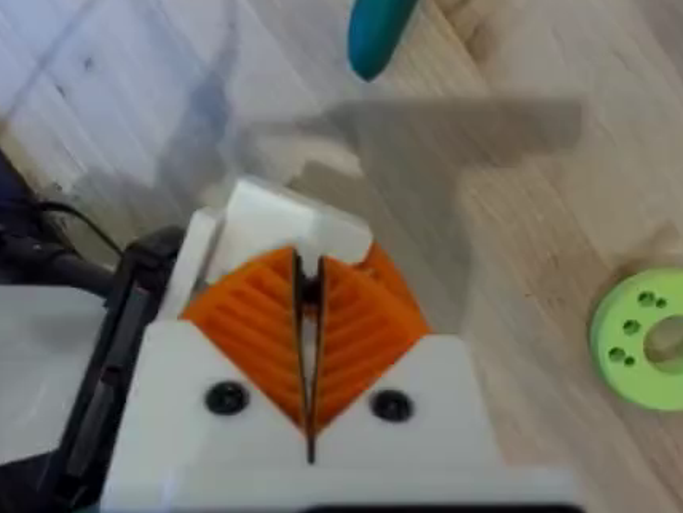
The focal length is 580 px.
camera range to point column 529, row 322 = 39cm
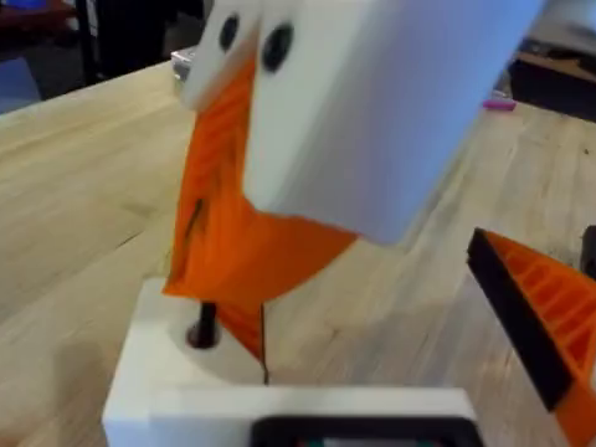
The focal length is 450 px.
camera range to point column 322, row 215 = 10cm
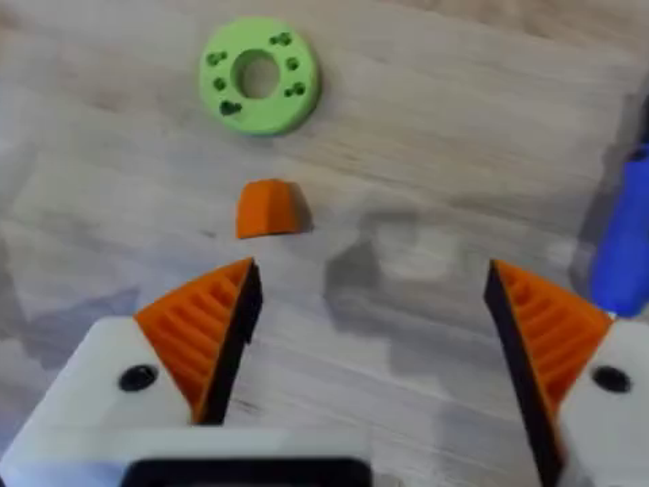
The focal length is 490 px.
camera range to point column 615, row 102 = 35cm
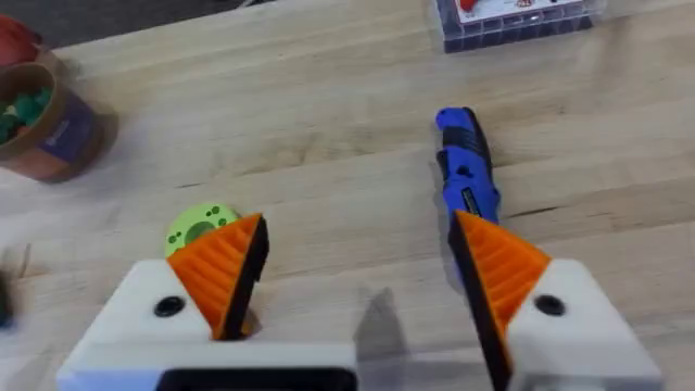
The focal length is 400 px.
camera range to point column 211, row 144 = 53cm
